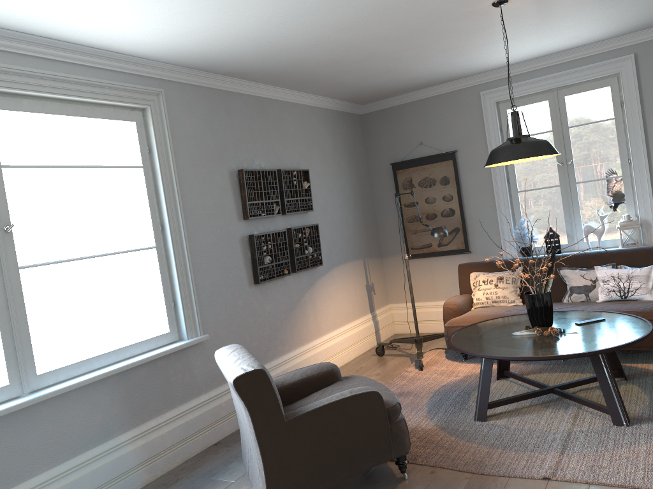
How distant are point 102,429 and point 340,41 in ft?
9.97

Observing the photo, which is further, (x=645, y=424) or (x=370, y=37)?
(x=370, y=37)

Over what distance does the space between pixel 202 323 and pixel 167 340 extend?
1.06 ft

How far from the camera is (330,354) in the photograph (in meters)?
5.49

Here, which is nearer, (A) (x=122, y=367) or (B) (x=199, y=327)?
(A) (x=122, y=367)

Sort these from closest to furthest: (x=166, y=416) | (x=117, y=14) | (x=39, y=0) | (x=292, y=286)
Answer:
(x=39, y=0)
(x=117, y=14)
(x=166, y=416)
(x=292, y=286)

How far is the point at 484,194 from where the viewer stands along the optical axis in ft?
20.0

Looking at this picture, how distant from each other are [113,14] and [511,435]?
332cm

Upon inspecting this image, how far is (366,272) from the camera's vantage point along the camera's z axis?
642cm

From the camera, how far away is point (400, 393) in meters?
4.42

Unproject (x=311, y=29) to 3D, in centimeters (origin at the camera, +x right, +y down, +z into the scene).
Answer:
(-10, -141, 377)

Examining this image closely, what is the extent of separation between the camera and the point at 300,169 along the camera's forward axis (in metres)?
5.35

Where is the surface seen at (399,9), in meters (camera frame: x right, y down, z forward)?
(0.47, -1.49, 3.64)

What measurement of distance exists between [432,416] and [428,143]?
11.1 feet

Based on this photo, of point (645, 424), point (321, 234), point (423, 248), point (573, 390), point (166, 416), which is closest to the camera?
point (645, 424)

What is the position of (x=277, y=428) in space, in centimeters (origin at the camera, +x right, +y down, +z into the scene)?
(-24, 93, 280)

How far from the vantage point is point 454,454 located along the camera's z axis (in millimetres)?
3269

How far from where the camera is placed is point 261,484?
286cm

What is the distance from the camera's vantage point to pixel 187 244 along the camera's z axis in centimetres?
405

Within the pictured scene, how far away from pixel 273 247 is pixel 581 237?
123 inches

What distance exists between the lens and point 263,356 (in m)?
4.69

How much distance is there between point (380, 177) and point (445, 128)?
96 centimetres
